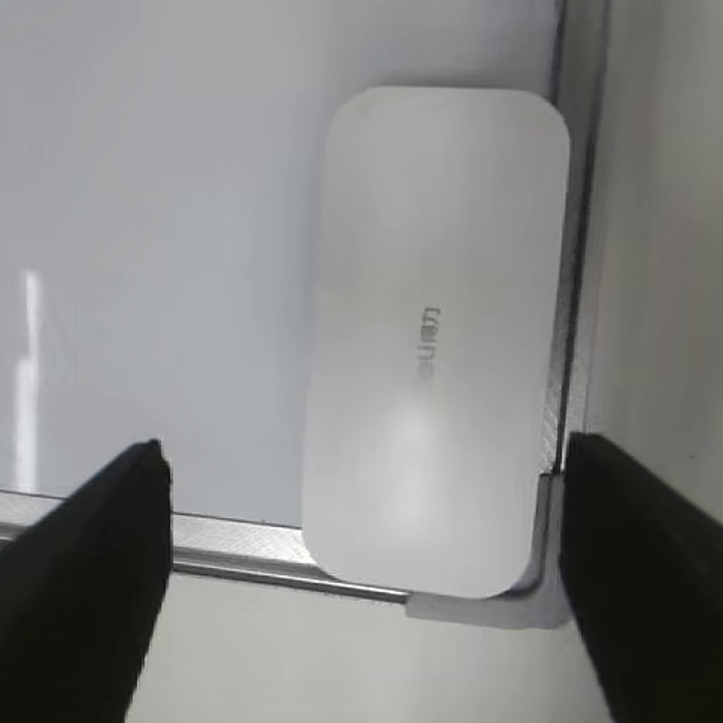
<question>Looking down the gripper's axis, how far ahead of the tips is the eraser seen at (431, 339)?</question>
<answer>roughly 0.079m</answer>
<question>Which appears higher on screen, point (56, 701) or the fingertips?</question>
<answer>the fingertips</answer>
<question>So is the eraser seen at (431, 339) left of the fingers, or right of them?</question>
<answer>right</answer>
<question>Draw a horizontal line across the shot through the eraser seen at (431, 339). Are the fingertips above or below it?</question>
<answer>below</answer>
